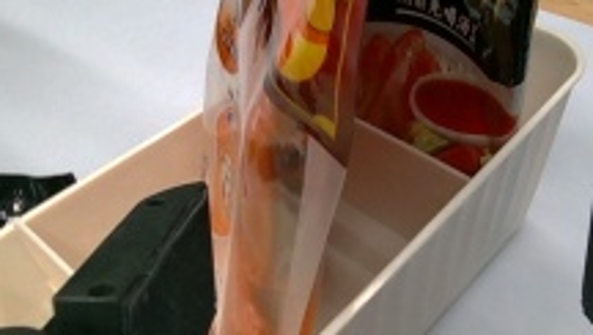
How far is the tray wall at (426, 248) to the spot at (358, 284)? I need it in centimeters. No need to be exact.
9

how about the tray wall at (426, 248), is it farther than 30 centimetres from the camera
Yes or no?
no

Would you say the spot at (418, 319) sits under 10 centimetres away from the camera? Yes or no?
no

Of the spot at (564, 28) and the spot at (371, 108), is the latter farther from the camera? Yes or no?
no

